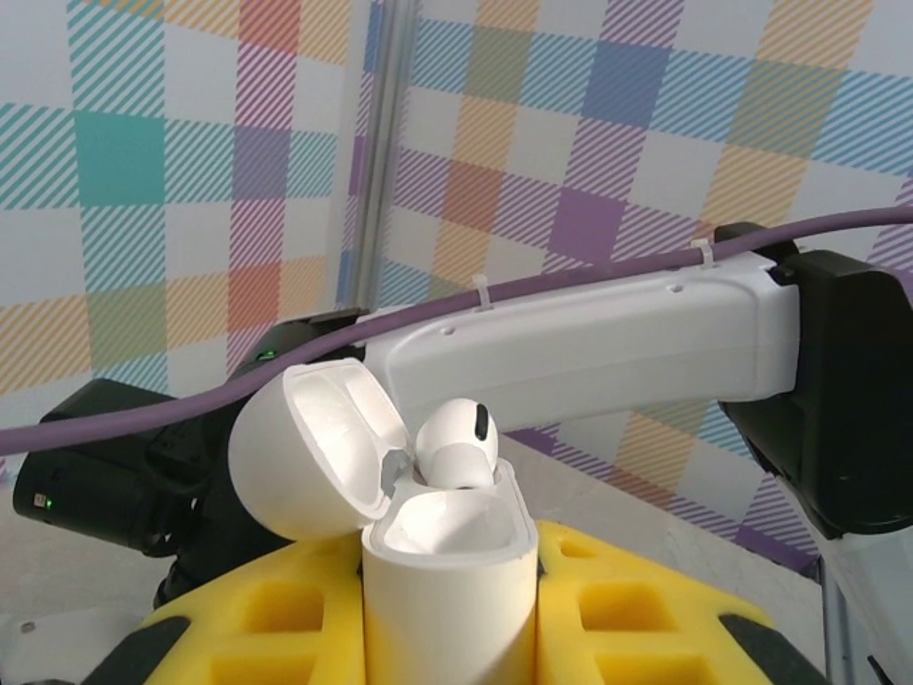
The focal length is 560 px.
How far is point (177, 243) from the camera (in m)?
0.64
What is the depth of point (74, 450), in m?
0.24
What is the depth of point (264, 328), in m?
0.80
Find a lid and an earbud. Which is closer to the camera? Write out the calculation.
Lid: pixel (311, 441), depth ≈ 6.0 cm
Earbud: pixel (458, 438), depth ≈ 9.3 cm
Depths: 6.0 < 9.3
Closer: lid
